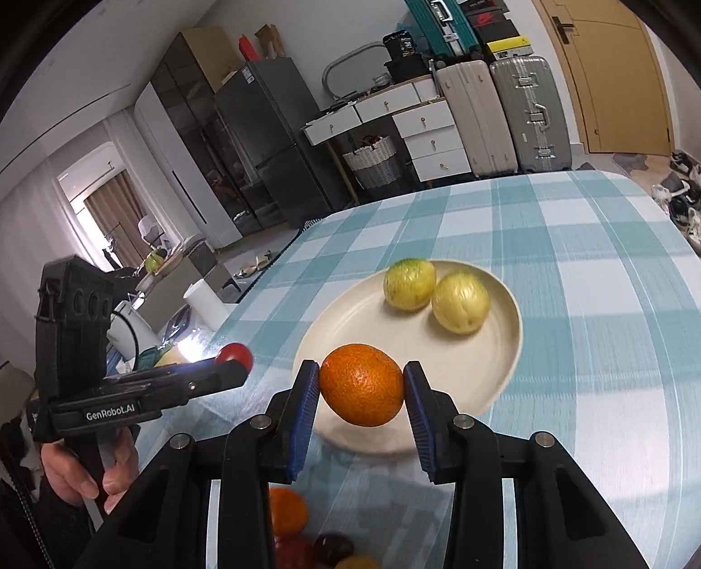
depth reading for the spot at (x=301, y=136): 1.95 m
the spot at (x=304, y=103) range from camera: 1.98 m
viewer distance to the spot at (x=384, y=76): 1.50 m
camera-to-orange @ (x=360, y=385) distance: 0.11 m
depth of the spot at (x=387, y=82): 1.52 m
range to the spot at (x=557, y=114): 0.96 m
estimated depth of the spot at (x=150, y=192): 2.90 m
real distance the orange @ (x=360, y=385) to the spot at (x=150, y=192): 4.12 m
